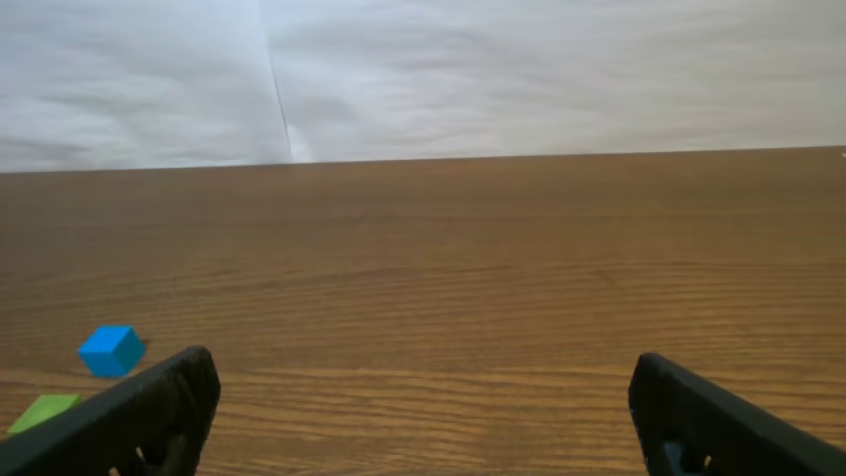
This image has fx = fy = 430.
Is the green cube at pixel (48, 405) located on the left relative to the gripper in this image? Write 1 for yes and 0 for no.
1
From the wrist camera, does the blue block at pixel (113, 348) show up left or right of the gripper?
left
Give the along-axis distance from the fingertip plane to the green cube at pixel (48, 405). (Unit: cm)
about 11.0cm
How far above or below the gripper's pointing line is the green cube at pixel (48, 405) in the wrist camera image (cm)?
down 14.1cm
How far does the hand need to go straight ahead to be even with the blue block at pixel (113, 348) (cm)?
about 16.0cm
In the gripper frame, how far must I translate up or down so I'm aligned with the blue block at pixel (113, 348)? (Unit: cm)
down 14.1cm
